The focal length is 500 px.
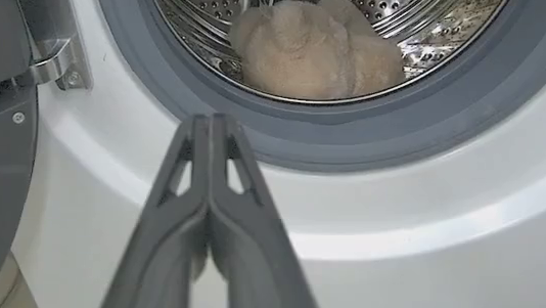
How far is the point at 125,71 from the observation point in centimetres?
36.7

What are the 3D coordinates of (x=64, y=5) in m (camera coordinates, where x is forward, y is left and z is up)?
(0.328, 0.145, 0.102)

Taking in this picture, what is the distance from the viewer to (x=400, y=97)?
0.451 meters

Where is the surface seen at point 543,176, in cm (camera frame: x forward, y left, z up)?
(42.1, -21.1, -1.7)

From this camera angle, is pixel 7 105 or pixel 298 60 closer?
pixel 7 105

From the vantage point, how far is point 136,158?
1.349 ft

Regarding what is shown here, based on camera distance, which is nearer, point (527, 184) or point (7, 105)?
point (7, 105)

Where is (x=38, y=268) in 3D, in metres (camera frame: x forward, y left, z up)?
(0.467, 0.223, -0.109)

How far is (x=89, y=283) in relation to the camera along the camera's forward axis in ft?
1.566

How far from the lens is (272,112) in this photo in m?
0.464

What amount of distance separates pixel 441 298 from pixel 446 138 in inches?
6.42

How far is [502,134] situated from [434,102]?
54 millimetres

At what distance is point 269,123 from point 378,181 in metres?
0.101

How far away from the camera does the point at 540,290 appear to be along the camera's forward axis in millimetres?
475

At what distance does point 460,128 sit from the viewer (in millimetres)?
393

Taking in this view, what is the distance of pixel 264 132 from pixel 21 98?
0.599 ft

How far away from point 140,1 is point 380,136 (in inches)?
8.35

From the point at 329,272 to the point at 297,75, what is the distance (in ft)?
0.635

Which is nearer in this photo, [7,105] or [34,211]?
[7,105]

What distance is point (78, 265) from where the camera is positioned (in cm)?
46.3

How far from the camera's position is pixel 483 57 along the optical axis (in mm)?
409
